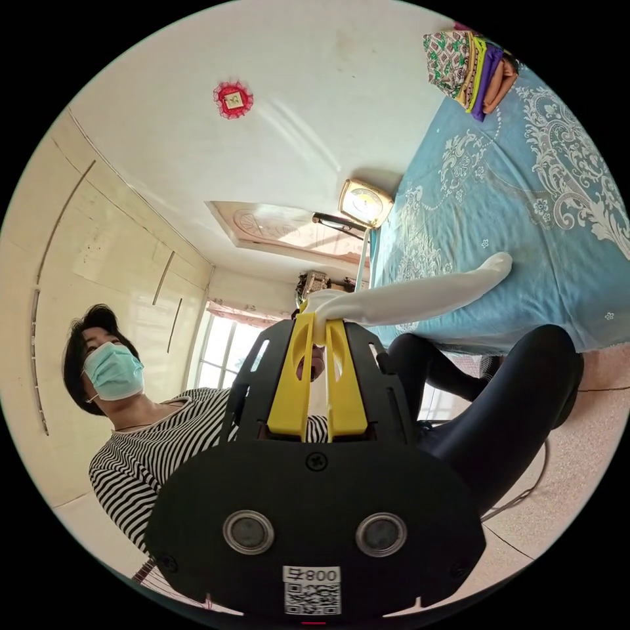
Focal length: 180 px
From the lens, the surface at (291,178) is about 41.7 inches away.
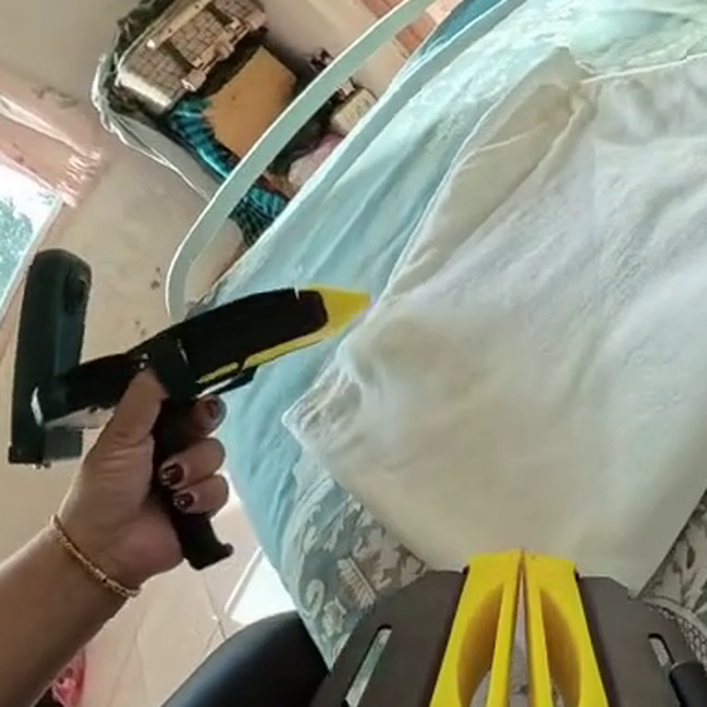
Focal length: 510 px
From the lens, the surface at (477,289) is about 12.5 inches away.
